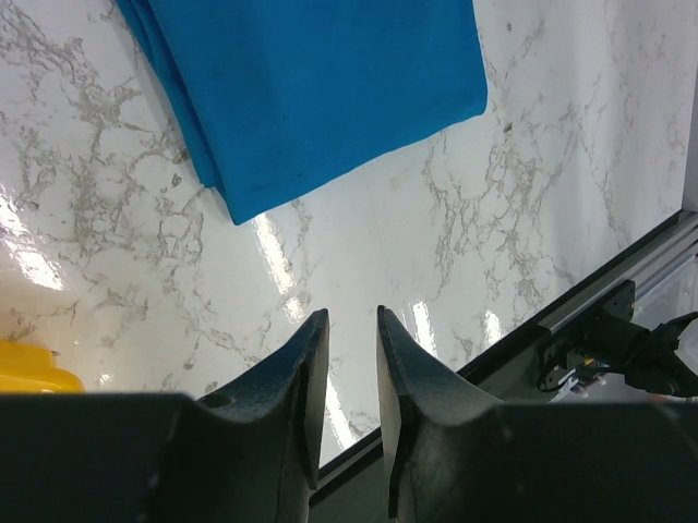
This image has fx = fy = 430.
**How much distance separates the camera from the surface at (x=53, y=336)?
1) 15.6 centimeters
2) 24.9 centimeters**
2

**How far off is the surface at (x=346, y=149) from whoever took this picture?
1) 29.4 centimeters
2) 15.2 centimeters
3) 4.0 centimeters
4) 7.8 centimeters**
1

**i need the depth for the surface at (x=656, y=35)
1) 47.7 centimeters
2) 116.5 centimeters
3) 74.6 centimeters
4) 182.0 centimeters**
1

